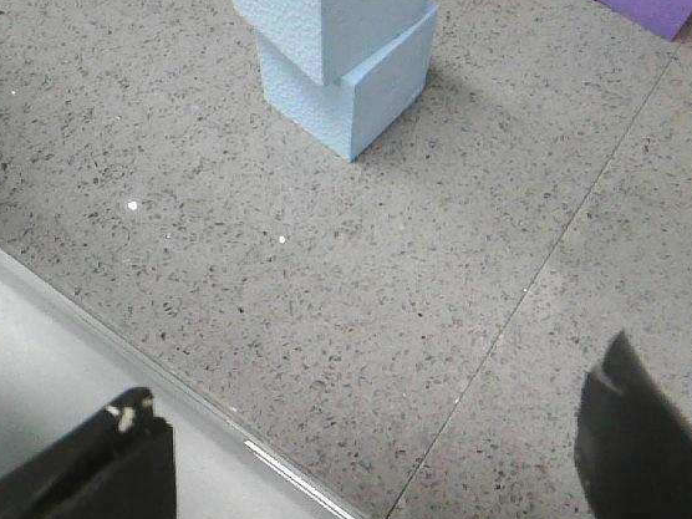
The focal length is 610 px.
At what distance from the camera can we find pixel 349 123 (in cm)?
28.3

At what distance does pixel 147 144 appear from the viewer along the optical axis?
1.020ft

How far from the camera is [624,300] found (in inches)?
11.22

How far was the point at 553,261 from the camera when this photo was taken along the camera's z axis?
292 millimetres

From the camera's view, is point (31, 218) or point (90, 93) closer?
point (31, 218)

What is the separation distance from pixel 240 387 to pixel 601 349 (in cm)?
16.1

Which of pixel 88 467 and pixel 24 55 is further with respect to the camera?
pixel 24 55

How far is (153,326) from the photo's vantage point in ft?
0.893

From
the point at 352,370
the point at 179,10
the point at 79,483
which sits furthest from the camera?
the point at 179,10

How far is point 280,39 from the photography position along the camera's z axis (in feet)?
0.842

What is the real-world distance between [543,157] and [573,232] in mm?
44

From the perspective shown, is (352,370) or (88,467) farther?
(352,370)

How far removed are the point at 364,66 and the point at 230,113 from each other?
9.0cm

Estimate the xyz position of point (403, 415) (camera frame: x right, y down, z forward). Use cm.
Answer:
(2.5, 6.6, 26.0)

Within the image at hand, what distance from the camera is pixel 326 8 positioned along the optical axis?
0.220m

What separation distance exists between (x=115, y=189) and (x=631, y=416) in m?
0.264

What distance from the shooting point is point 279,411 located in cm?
25.9

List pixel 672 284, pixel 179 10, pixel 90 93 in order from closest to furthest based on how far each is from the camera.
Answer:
pixel 672 284 → pixel 90 93 → pixel 179 10

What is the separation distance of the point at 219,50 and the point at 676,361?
0.277m

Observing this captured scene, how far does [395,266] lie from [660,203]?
0.460 ft

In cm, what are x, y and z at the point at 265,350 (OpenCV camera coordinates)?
(-3.5, 4.0, 26.9)

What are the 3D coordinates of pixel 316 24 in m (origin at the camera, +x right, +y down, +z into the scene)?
(-0.011, -0.087, 0.227)

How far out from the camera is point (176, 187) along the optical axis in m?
0.301
